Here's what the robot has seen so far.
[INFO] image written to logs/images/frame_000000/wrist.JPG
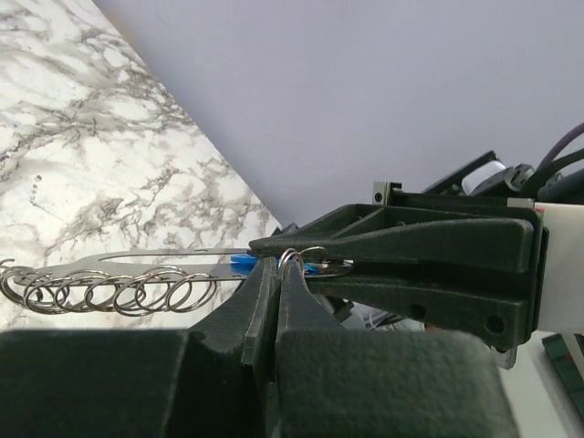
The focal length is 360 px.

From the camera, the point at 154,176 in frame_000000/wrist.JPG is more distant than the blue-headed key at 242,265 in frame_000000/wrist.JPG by thirty-eight centimetres.
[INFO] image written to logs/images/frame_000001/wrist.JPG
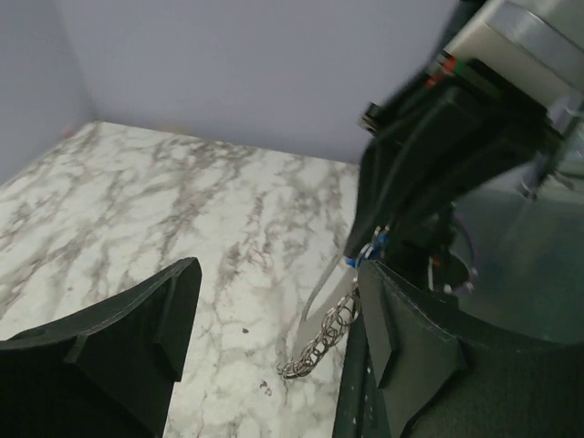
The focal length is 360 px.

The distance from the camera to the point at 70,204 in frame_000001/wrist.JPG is sixty-seven centimetres.
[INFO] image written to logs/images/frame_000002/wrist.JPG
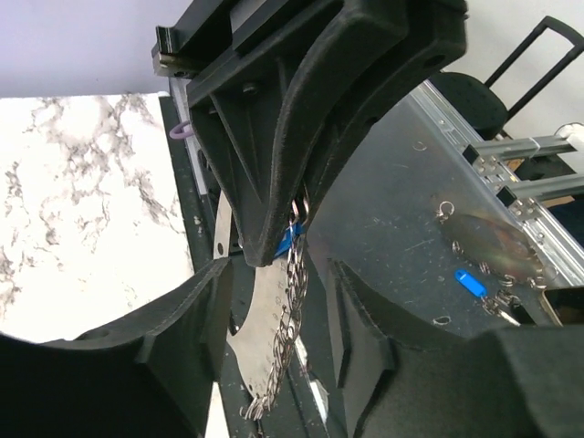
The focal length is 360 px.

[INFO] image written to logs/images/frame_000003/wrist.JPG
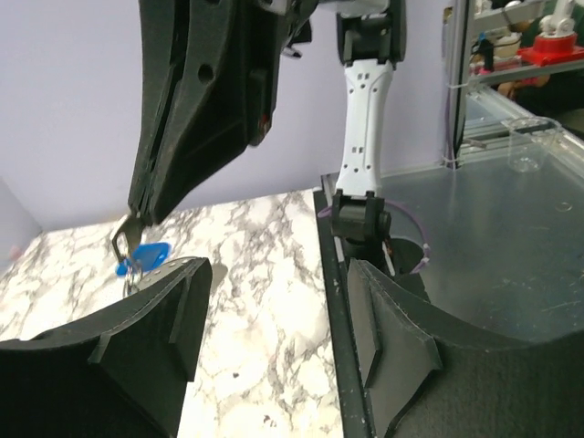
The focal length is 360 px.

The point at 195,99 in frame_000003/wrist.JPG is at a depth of eighteen centimetres.
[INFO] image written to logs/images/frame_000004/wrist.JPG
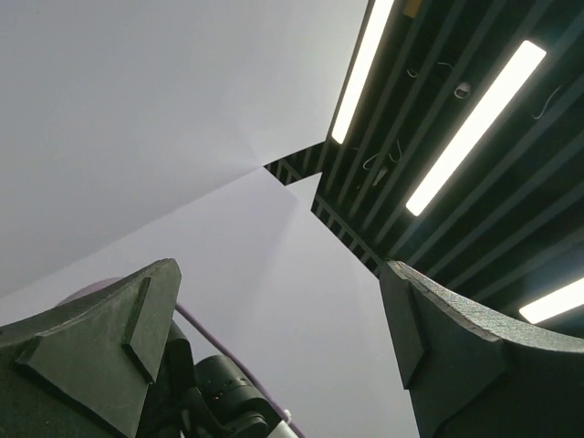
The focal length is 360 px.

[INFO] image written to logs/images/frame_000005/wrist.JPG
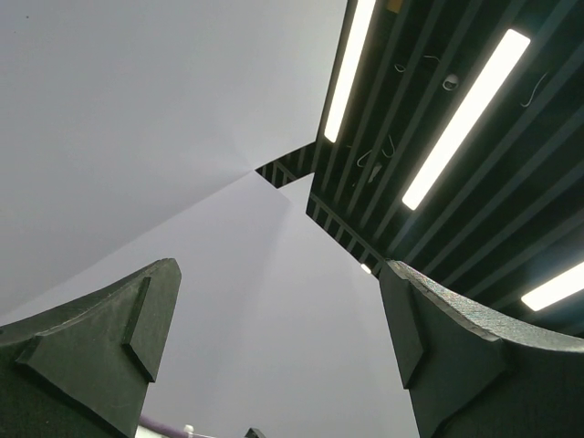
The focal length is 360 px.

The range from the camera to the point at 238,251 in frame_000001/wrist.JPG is sixty centimetres.
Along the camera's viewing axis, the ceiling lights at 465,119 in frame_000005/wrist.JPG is two hundred four centimetres out.
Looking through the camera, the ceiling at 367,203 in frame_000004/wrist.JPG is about three hundred twenty-three centimetres away.
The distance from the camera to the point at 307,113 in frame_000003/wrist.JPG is seventy-eight centimetres.
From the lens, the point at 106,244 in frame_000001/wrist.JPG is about sixty centimetres away.
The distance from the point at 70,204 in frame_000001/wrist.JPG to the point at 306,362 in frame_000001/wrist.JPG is sixty-one centimetres.
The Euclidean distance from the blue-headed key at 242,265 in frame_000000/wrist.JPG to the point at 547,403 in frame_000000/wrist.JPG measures two hundred thirty-two centimetres.
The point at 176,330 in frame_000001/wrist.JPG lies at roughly twelve centimetres from the camera.
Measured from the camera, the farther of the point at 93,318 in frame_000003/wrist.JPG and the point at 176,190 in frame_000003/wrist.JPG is the point at 176,190 in frame_000003/wrist.JPG.
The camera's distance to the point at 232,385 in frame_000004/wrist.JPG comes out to thirty centimetres.
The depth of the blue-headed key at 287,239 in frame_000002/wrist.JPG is sixteen centimetres.
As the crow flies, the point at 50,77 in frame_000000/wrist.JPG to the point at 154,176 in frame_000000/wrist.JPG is nineteen centimetres.
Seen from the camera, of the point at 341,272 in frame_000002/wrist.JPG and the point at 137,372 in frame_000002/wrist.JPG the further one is the point at 341,272 in frame_000002/wrist.JPG.
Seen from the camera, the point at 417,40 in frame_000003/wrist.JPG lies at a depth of sixty-eight centimetres.
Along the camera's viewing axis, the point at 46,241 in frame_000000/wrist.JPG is thirty-eight centimetres out.
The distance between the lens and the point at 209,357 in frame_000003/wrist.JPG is fifty-three centimetres.
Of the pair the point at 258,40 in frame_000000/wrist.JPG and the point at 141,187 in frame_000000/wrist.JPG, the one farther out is the point at 258,40 in frame_000000/wrist.JPG.
